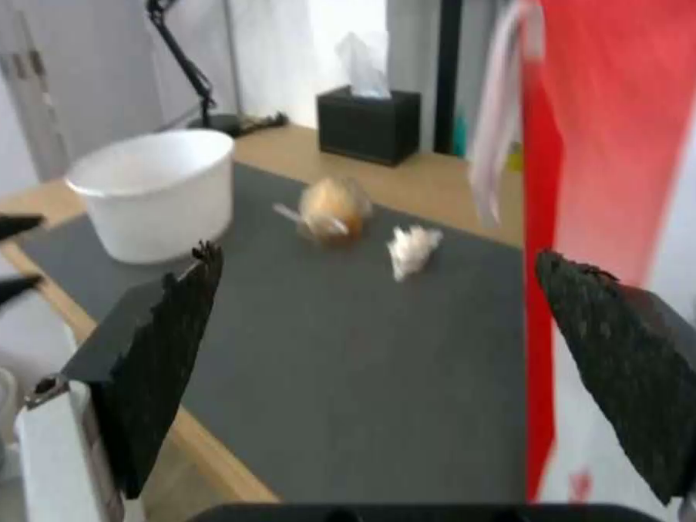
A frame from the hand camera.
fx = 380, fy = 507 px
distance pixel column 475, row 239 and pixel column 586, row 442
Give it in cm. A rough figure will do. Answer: 37
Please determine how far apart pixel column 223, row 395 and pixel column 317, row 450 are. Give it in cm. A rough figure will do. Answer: 11
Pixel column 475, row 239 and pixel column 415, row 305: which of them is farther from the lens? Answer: pixel column 475, row 239
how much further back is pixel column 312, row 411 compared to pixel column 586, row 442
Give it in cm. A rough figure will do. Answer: 16
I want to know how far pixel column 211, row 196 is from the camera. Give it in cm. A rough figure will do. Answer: 55
